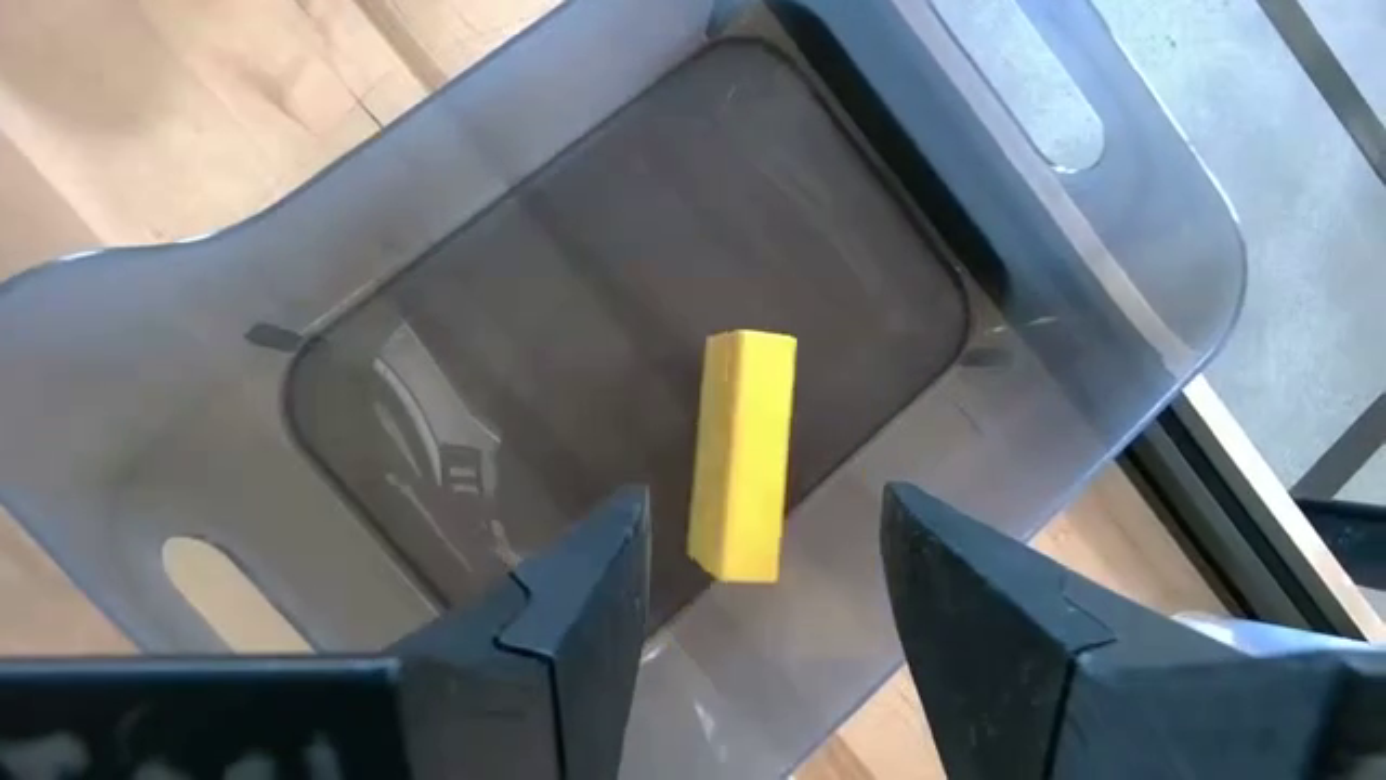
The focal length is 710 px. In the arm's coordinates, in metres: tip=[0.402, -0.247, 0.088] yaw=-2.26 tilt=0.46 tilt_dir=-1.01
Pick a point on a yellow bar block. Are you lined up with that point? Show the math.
Yellow bar block: pixel (739, 453)
Spot straight below the gripper: (707, 487)
Gap right in the picture ≈ 0.007 m
Gap up in the picture ≈ 0.009 m
Picture right, in the arm's axes = (cos(yaw), sin(yaw)) = (cos(-2.26), sin(-2.26)) = (-0.636, -0.772)
Picture up, in the arm's axes = (-sin(yaw), cos(yaw)) = (0.772, -0.636)
Move = gap right × picture right + gap up × picture up = 0.007 × (-0.636, -0.772) + 0.009 × (0.772, -0.636) = (0.002, -0.011) m
Target = tip + move = (0.402, -0.247) + (0.002, -0.011) = (0.404, -0.258) m
Length of the move = √(0.002² + (-0.011)²) = 0.011 m
Lined up (within 0.02 m)? 0.011 < 0.02, so yes
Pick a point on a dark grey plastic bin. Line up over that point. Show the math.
Dark grey plastic bin: pixel (1018, 258)
Spot straight below the gripper: (707, 487)
Gap right in the picture ≈ 0.090 m
Gap up in the picture ≈ 0.062 m
Picture right, in the arm's axes = (cos(yaw), sin(yaw)) = (cos(-2.26), sin(-2.26)) = (-0.636, -0.772)
Picture up, in the arm's axes = (-sin(yaw), cos(yaw)) = (0.772, -0.636)
Move = gap right × picture right + gap up × picture up = 0.090 × (-0.636, -0.772) + 0.062 × (0.772, -0.636) = (-0.009, -0.109) m
Target = tip + move = (0.402, -0.247) + (-0.009, -0.109) = (0.393, -0.356) m
Length of the move = √((-0.009)² + (-0.109)²) = 0.109 m
Already lined up (within 0.02 m)? 0.109 ≥ 0.02, so no
